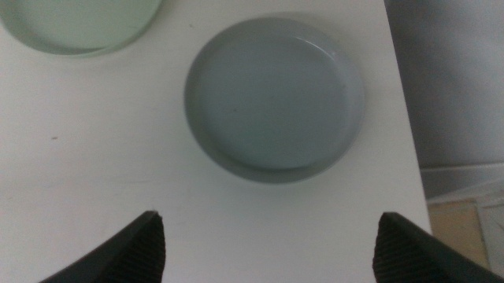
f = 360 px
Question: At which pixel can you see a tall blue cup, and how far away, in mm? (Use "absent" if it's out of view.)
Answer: absent

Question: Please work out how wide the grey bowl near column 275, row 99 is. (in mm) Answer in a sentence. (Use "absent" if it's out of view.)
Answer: The true width of the grey bowl near column 275, row 99 is 190 mm.

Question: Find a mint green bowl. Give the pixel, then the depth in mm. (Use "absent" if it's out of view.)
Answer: column 79, row 23, 412 mm

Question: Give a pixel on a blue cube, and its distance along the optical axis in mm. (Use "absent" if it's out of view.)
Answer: absent

